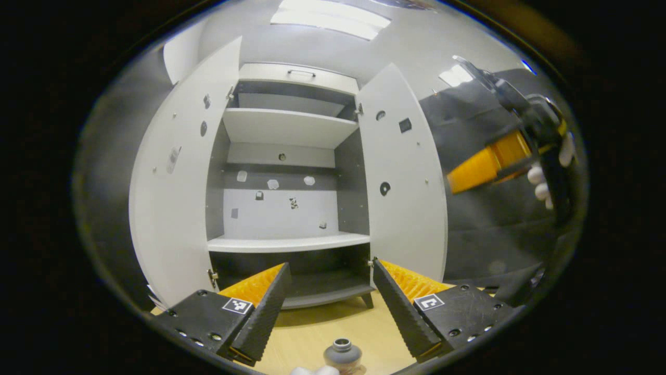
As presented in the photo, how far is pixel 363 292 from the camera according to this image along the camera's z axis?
1.315 ft

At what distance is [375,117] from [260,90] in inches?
16.91

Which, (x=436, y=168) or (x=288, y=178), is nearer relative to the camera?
(x=436, y=168)

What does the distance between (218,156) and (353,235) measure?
535mm

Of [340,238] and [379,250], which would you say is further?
[340,238]

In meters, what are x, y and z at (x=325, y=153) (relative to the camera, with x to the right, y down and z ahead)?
(-0.031, -0.195, 0.769)

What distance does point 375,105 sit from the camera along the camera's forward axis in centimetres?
44.8

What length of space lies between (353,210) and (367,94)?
475mm

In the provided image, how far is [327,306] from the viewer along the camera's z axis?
0.48 m

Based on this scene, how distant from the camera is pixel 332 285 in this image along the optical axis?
1.541ft

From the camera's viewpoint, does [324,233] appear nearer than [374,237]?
No

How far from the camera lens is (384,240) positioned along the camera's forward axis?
0.40 metres

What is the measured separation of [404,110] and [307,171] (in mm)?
486

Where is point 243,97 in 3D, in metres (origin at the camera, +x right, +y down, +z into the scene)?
(-0.354, -0.416, 0.498)

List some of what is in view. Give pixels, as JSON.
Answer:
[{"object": "bottle", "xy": [342, 355]}, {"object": "tabletop", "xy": [312, 328]}]

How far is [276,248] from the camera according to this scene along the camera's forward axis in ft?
1.14

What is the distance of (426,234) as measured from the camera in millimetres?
280

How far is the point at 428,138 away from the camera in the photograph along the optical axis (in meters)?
0.28
